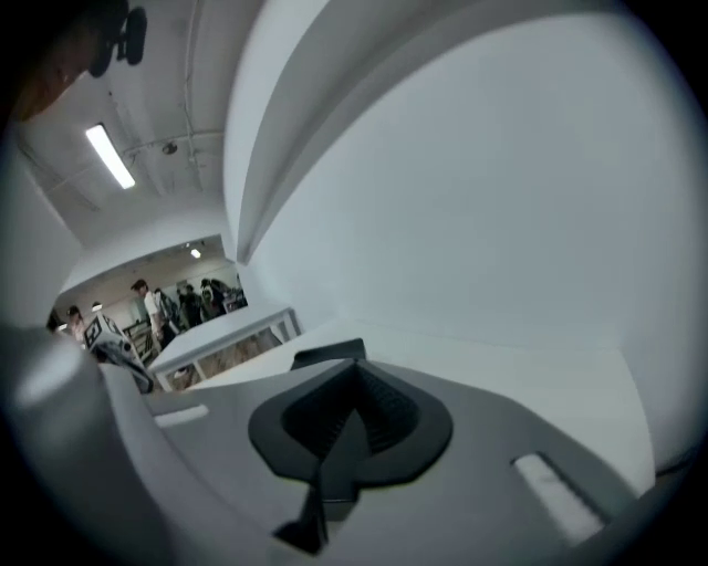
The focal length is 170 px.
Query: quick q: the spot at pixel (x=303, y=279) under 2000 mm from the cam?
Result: yes
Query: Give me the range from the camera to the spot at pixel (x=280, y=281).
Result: I'd say 1105 mm.
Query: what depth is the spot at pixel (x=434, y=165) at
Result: It's roughly 229 mm from the lens.
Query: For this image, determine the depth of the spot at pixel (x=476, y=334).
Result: Somewhere near 272 mm.
